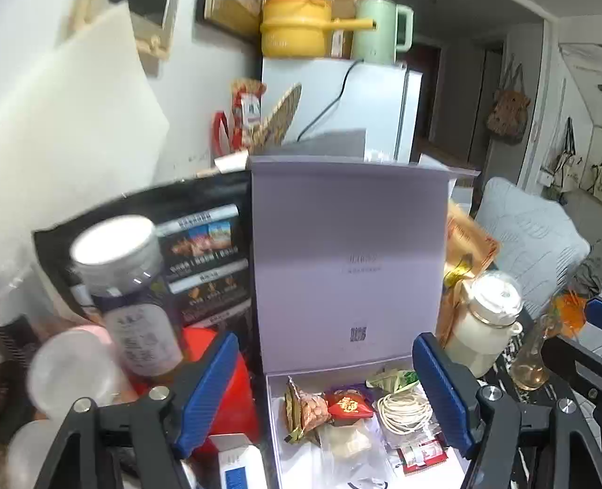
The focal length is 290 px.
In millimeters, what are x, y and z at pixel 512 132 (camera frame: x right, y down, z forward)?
(1509, -843, 1559)

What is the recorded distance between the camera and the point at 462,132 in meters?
2.706

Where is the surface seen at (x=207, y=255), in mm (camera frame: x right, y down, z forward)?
(-89, 9, 264)

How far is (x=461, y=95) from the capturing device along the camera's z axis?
2624mm

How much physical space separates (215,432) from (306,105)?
2.881 feet

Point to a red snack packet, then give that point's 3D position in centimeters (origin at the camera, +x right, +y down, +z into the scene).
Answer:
(347, 405), at (5.0, 18.0, 28.4)

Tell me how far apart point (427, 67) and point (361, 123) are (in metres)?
3.145

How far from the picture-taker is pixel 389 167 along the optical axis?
0.251 metres

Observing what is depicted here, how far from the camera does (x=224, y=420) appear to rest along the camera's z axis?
7.57 inches

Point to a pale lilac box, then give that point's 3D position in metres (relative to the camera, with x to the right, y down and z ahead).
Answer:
(350, 277), at (0.053, 0.035, 0.304)

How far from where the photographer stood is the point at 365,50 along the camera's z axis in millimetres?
751

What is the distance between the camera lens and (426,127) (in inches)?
132.71

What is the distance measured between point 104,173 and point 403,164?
0.338m

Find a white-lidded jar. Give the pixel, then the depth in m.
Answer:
(132, 288), 0.145 m

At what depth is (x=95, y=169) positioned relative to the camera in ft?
0.893

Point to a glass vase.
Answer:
(530, 358)

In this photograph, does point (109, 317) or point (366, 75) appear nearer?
point (109, 317)

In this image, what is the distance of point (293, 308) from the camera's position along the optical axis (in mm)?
301

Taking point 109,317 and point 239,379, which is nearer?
point 109,317

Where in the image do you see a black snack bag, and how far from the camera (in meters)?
(202, 241), 0.261 meters

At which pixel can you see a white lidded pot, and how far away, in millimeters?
[488, 321], 300 millimeters

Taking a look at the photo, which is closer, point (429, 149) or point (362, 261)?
point (362, 261)

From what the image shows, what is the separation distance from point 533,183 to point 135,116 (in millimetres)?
2110
